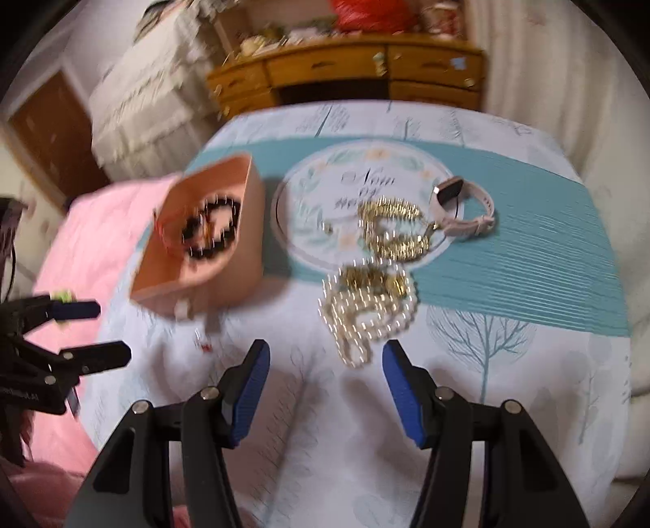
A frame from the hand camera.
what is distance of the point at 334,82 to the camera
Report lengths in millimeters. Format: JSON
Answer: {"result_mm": 754}
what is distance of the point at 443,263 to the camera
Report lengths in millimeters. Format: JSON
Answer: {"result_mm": 191}
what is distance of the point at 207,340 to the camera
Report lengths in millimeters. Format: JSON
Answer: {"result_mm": 202}
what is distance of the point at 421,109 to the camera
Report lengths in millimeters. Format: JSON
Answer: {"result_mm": 320}
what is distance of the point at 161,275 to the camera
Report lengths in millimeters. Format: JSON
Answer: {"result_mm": 234}
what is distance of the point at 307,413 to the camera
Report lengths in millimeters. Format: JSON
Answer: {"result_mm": 158}
